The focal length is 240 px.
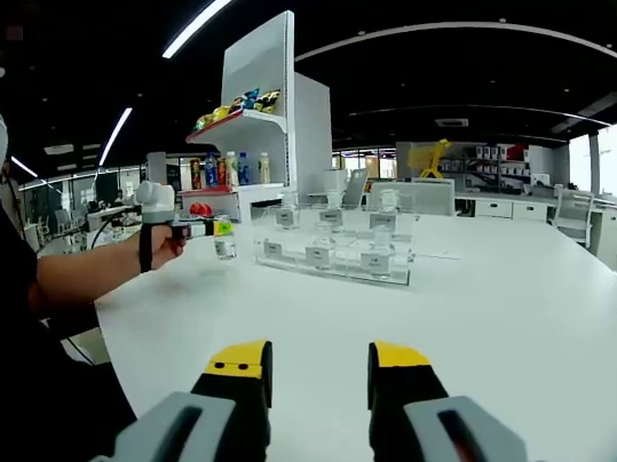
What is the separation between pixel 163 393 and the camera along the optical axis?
16.1 centimetres

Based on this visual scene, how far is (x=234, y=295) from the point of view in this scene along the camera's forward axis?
0.38 m

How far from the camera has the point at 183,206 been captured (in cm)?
143.9

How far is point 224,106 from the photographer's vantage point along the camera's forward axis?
1237 millimetres

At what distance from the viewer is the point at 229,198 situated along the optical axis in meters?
1.09

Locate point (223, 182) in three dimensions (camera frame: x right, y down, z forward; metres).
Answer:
(-0.471, -0.267, 1.260)

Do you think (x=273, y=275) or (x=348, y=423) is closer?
(x=348, y=423)

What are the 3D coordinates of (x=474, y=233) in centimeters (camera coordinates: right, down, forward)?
(54.3, 1.2, 65.7)

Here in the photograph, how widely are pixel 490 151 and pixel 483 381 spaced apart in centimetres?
590.5

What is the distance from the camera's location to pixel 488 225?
2.462ft

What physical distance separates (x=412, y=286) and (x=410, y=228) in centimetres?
10.4

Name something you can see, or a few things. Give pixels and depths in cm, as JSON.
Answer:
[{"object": "table", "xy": [497, 318], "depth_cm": 23.3}]

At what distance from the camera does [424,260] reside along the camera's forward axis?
0.48 metres

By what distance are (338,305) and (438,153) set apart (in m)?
2.56

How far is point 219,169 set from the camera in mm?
1267

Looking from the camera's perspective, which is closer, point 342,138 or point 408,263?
point 408,263

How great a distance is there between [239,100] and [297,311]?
3.721 feet

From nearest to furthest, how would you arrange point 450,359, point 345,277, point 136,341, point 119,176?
1. point 450,359
2. point 136,341
3. point 345,277
4. point 119,176
